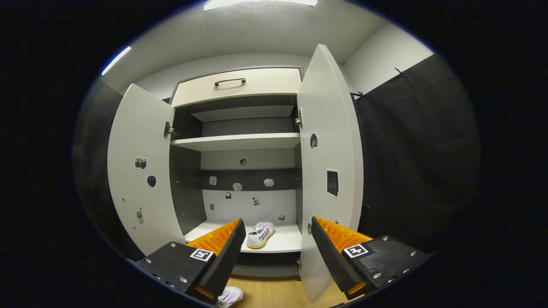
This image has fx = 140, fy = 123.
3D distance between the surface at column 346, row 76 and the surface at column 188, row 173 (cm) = 258.8
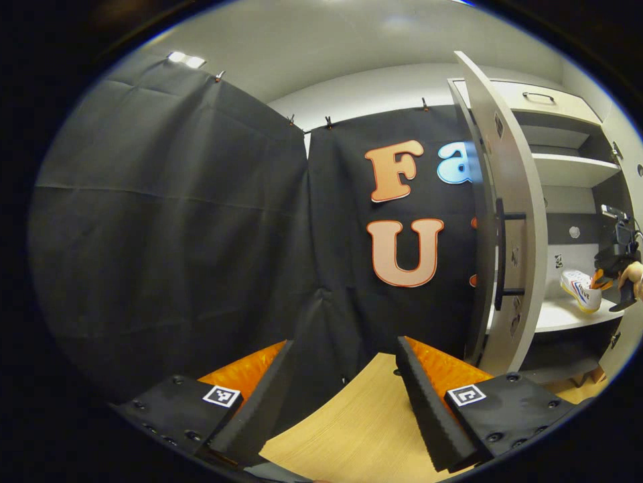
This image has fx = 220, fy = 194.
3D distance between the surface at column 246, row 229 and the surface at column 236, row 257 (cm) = 12.9
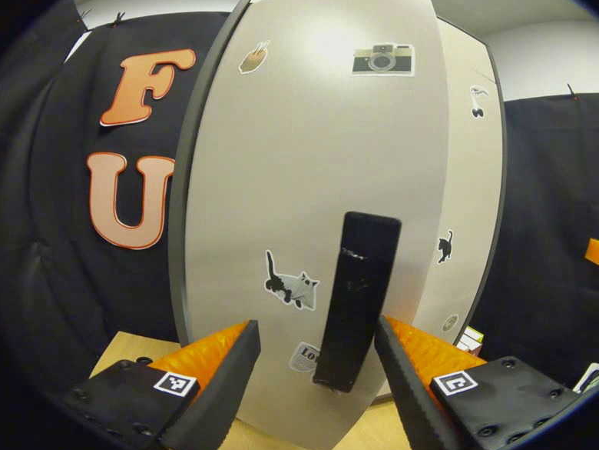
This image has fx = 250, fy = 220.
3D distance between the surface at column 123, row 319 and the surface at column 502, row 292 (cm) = 162.4
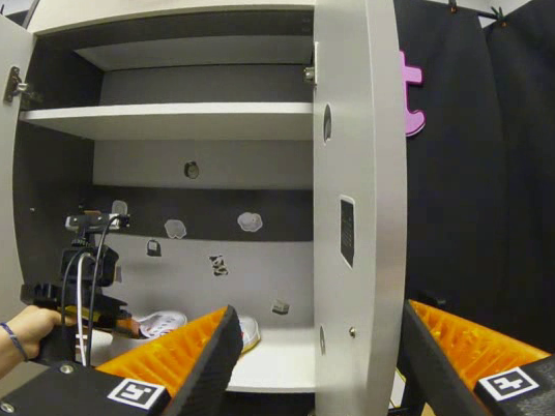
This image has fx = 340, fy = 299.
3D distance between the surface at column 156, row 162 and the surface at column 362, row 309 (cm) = 64.2
